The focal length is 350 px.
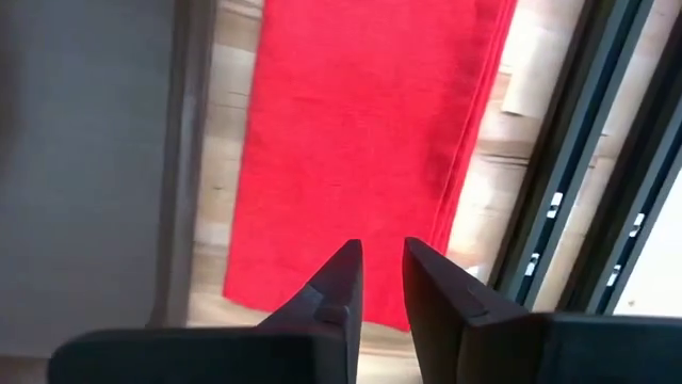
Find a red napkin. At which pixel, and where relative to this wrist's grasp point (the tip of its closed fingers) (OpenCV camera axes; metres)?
(362,139), offset (-0.003, -0.046, 0.067)

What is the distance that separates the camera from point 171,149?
172mm

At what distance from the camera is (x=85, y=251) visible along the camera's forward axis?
17.8 cm

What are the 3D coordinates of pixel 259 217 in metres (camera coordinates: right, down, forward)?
(-0.046, 0.013, 0.183)

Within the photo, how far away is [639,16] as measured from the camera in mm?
166

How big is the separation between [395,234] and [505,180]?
2.80 inches

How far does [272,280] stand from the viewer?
0.191m

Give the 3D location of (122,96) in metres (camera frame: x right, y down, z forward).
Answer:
(-0.107, -0.046, 0.163)

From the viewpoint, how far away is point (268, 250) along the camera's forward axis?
18.7 centimetres

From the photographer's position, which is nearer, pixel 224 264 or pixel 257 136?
pixel 257 136

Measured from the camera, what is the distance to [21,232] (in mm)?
172

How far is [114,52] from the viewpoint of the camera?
158mm

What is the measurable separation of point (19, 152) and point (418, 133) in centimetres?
19.4

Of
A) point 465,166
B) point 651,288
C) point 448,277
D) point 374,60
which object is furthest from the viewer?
point 651,288

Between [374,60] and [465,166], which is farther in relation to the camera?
[465,166]

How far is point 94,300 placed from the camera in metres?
0.185

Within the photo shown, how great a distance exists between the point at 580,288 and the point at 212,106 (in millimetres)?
239

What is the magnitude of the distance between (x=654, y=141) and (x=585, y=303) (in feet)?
0.334

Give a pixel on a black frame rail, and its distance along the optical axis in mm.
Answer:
(564, 162), 182 mm
